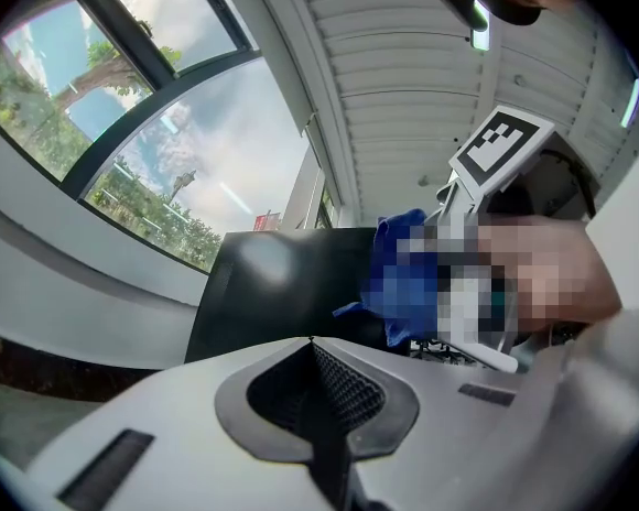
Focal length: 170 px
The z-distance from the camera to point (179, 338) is 34 cm.
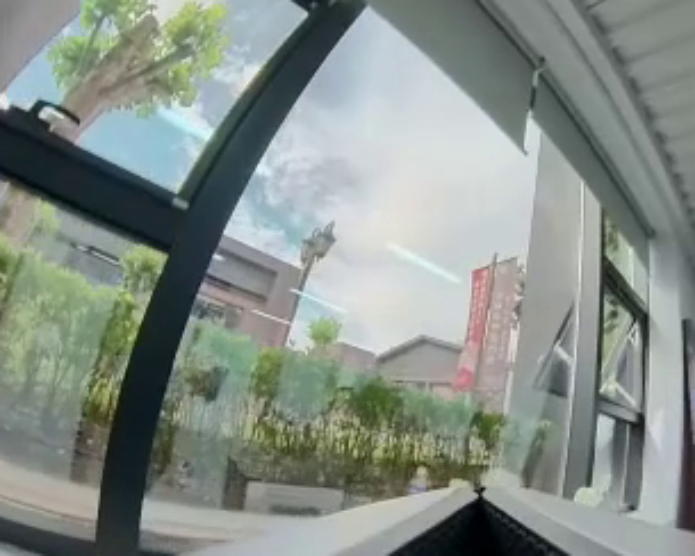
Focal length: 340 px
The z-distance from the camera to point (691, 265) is 211 cm.
